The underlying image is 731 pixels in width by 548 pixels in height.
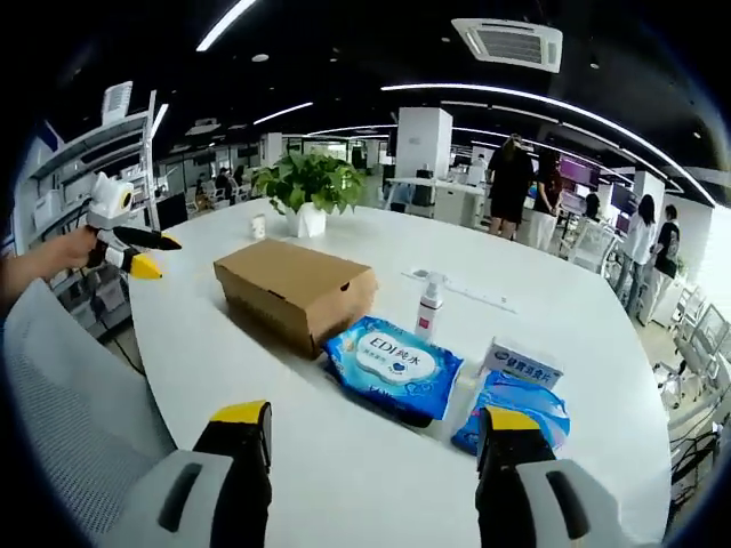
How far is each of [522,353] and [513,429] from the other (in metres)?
0.24

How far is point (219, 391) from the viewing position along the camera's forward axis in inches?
10.61

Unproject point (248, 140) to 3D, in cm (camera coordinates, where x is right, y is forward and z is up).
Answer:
(-349.1, 502.8, 425.1)

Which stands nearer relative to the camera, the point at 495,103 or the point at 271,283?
the point at 271,283

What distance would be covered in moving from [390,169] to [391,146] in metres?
0.73

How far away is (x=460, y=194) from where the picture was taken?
2.88 meters

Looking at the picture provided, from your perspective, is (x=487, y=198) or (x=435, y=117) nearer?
(x=487, y=198)

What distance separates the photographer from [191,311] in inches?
16.50

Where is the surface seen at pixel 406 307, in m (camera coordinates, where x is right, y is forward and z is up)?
(0.062, 0.468, -0.027)

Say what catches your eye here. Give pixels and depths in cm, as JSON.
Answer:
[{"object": "spray bottle", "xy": [430, 309], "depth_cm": 32.6}, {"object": "small white box", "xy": [520, 367], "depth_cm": 27.4}]

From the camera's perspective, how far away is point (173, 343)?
0.33m

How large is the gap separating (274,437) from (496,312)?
0.46 meters

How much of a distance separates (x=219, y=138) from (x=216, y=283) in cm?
679.6

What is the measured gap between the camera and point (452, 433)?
0.24m

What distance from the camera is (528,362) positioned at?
0.872ft

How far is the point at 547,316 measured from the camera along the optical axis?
1.474 feet

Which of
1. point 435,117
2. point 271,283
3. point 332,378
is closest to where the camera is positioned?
point 332,378

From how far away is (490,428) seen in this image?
8.0cm
